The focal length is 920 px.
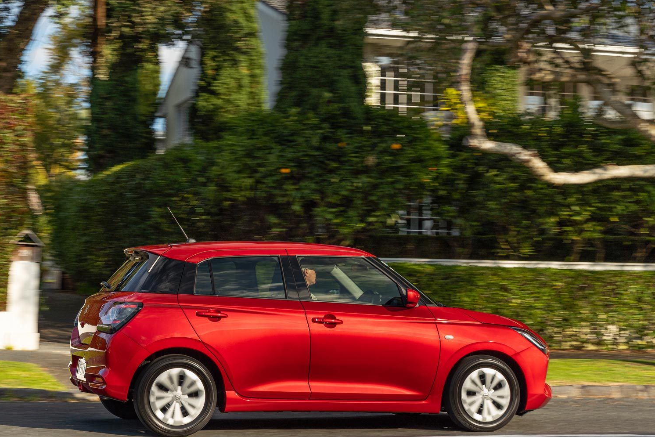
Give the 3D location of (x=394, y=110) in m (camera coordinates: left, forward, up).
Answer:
(-1.18, 16.23, 1.89)

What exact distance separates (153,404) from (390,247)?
422 inches

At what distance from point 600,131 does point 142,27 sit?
945 centimetres

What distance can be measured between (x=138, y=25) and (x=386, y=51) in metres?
5.92

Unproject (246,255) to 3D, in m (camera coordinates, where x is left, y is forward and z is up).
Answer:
(0.74, 8.37, -0.34)

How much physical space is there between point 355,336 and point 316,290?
21.8 inches

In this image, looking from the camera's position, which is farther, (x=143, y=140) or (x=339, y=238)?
(x=143, y=140)

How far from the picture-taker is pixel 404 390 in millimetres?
8379

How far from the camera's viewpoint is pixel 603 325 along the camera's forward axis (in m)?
16.5

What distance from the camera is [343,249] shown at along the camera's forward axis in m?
8.70

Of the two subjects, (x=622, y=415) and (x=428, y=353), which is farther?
(x=622, y=415)

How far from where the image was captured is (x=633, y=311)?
16.6 metres

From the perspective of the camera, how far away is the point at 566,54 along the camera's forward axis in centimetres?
1658

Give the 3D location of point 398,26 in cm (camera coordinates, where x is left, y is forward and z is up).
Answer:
(-116, 1512, 314)

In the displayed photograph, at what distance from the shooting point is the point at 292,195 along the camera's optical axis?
15465 millimetres

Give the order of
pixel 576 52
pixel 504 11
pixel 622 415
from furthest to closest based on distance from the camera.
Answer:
pixel 576 52 → pixel 504 11 → pixel 622 415

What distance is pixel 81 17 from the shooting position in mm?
28922

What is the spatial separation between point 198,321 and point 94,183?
12748 mm

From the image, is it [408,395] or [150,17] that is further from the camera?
[150,17]

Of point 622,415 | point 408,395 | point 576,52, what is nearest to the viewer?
point 408,395

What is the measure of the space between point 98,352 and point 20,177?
733 centimetres

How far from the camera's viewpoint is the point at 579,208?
54.0ft

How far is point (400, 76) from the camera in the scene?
17.1 meters
